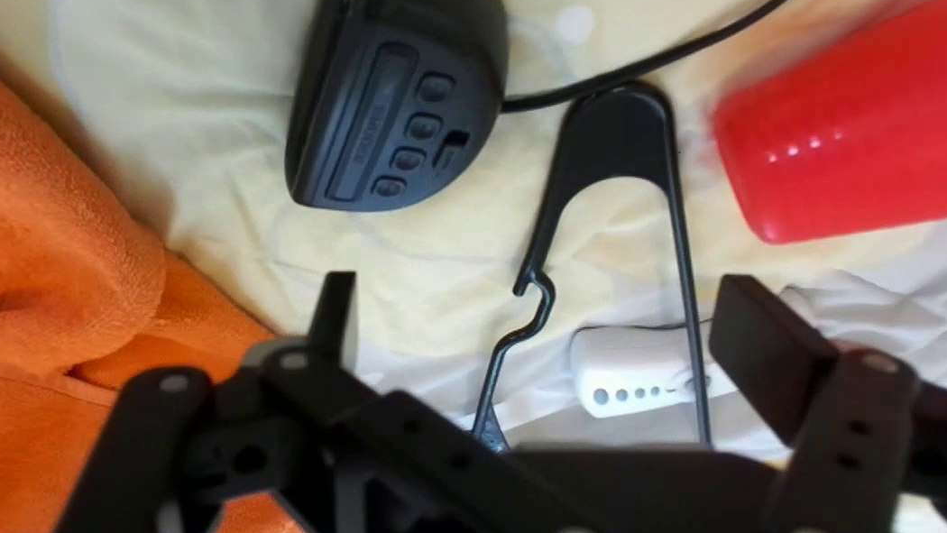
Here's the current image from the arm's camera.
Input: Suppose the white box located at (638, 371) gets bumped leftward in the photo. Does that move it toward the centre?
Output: yes
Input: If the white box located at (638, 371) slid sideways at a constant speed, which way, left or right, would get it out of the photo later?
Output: left
